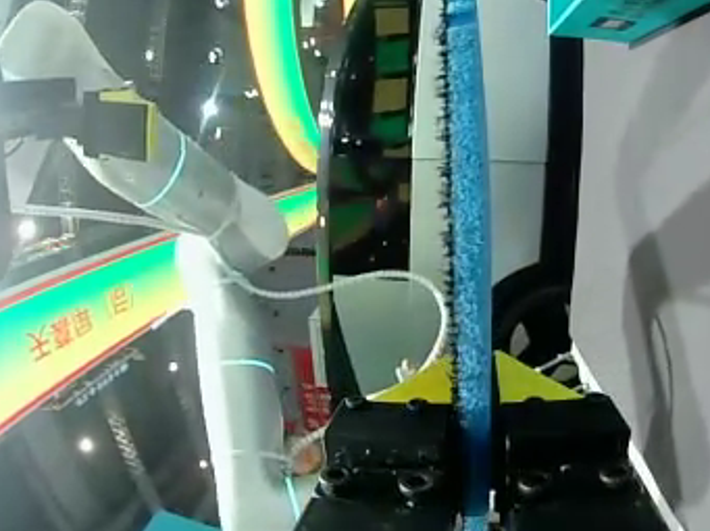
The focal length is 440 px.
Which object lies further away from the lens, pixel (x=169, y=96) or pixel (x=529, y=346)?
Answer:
pixel (x=169, y=96)
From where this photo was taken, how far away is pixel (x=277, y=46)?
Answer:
19.7 feet
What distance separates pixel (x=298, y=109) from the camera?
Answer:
20.1 feet
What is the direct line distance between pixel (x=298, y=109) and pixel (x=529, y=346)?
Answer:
16.1 feet
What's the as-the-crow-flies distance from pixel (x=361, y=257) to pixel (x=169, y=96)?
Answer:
15.0 feet
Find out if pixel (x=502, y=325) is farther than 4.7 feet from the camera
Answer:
yes
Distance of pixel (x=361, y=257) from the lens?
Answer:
9.1 feet
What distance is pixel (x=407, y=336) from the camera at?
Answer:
9.1 feet
